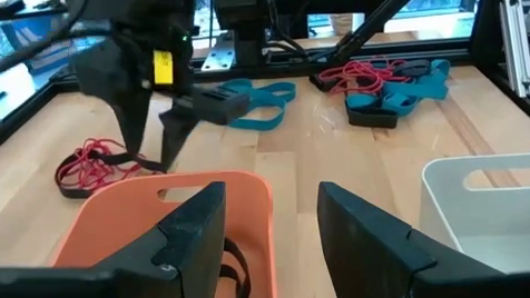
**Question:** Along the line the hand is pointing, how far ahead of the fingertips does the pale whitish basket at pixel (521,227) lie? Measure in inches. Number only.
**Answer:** 5.9

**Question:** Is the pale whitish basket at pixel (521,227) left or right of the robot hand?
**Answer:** right

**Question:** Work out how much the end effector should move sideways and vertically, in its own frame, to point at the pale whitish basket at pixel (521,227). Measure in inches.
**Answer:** 8.5 right and 4.5 down

